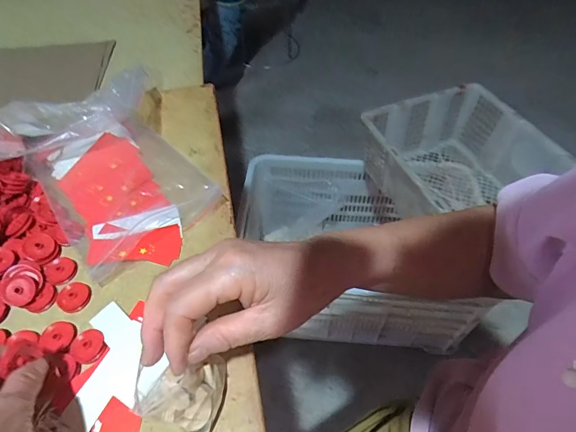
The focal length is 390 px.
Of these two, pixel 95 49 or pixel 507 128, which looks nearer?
pixel 95 49

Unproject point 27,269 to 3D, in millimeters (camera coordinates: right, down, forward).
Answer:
(-252, 52, 375)

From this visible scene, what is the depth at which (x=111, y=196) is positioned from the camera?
17.61 inches

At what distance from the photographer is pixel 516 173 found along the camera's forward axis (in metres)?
0.990

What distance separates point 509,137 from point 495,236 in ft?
2.589

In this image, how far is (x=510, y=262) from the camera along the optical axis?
0.354 m

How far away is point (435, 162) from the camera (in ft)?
3.550

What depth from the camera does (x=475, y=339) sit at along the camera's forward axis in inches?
42.06

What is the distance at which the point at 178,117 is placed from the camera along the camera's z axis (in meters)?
0.530

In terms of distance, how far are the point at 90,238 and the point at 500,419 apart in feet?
1.312

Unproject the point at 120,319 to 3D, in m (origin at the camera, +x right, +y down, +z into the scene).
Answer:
(-0.153, 0.095, 0.356)

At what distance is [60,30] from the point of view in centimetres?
70.0

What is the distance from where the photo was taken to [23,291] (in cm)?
36.3

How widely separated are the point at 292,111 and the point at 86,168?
1.255 m

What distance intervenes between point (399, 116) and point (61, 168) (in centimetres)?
80.3

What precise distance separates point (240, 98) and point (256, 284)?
1.771m

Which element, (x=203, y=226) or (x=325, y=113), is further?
(x=325, y=113)

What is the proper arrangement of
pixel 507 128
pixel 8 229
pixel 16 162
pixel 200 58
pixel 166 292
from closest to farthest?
1. pixel 166 292
2. pixel 8 229
3. pixel 16 162
4. pixel 200 58
5. pixel 507 128

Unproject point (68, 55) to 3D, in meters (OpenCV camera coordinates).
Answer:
(-0.372, -0.272, 0.659)

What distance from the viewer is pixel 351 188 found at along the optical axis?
118.1cm

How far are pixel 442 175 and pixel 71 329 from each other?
97.5 centimetres

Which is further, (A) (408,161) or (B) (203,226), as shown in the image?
(A) (408,161)

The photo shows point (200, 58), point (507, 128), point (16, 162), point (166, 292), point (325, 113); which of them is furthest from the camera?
point (325, 113)
